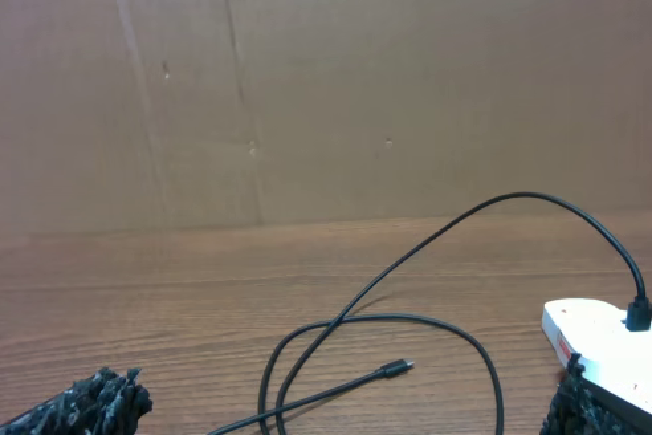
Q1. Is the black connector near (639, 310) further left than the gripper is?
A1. No

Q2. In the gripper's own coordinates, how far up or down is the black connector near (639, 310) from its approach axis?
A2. Down by 9.1cm

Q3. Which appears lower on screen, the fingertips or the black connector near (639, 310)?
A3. The fingertips

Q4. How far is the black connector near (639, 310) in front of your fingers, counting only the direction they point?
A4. 16.6cm

